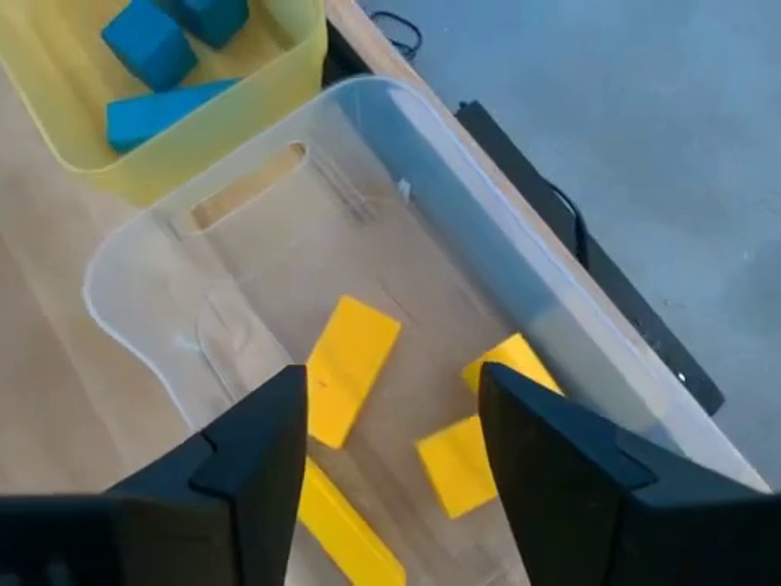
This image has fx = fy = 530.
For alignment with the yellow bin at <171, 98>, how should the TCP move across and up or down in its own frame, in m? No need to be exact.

Left 0.10 metres; up 0.05 metres.

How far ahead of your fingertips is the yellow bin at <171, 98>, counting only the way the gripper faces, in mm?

184 millimetres.

